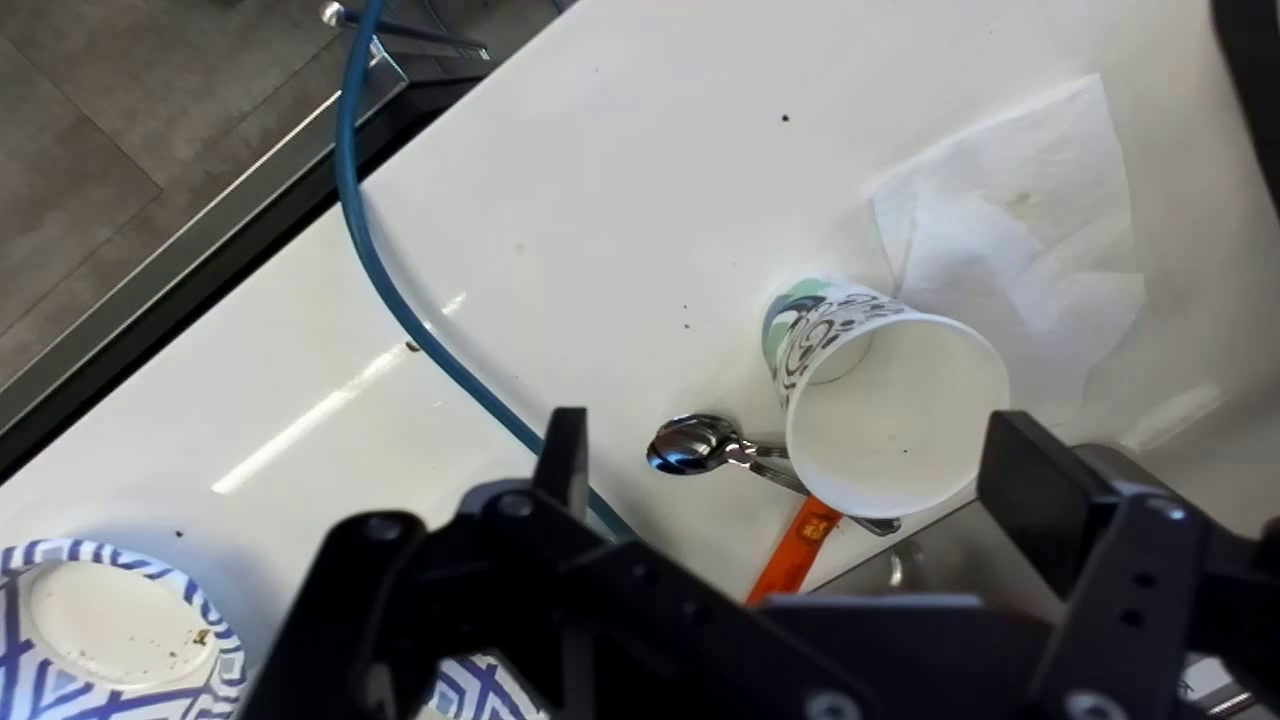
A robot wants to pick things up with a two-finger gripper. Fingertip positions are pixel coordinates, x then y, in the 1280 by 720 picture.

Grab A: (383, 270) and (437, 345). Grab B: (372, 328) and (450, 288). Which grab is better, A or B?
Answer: B

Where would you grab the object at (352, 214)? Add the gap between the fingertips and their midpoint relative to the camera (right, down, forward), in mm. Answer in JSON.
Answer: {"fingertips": [[401, 343], [451, 310]], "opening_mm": 31, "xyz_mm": [-109, -18, 366]}

